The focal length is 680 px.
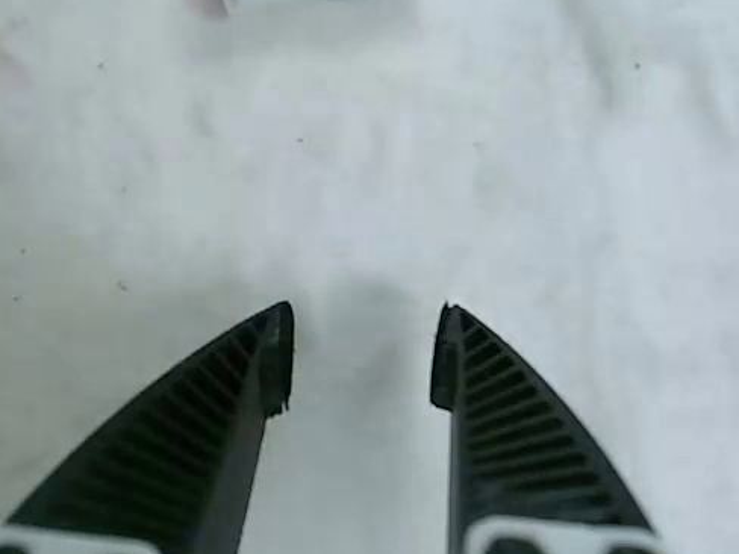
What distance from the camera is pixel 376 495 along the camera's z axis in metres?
0.171

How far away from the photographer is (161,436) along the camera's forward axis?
3.92 inches

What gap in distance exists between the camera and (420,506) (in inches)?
6.81

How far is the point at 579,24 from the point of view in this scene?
0.181 metres

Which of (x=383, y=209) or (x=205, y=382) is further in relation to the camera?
(x=383, y=209)

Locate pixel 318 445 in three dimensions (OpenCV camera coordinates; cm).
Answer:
(-1.3, 4.2, 16.9)

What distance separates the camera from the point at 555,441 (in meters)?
0.100

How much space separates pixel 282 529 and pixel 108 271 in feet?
0.248

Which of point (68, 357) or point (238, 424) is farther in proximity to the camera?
point (68, 357)

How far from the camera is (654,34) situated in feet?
0.601

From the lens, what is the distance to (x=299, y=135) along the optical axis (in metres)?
0.170

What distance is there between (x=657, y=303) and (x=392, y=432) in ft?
0.252

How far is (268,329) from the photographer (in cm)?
12.8

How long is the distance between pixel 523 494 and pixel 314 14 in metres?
0.128

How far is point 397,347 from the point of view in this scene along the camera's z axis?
17.3 cm

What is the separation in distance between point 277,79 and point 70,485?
4.44 inches

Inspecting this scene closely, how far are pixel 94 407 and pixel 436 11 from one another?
130 mm

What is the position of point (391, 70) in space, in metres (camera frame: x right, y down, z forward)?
(0.006, -0.053, 0.174)

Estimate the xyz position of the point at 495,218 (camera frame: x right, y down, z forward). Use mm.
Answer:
(33, -15, 178)

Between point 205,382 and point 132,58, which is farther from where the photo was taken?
point 132,58

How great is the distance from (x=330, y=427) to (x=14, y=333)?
7.9cm
